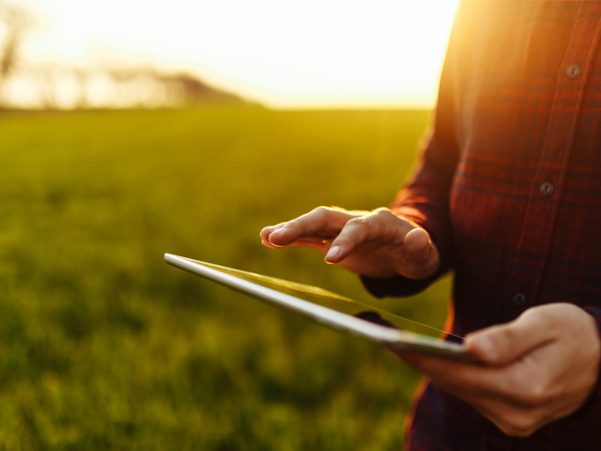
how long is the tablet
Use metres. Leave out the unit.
0.230
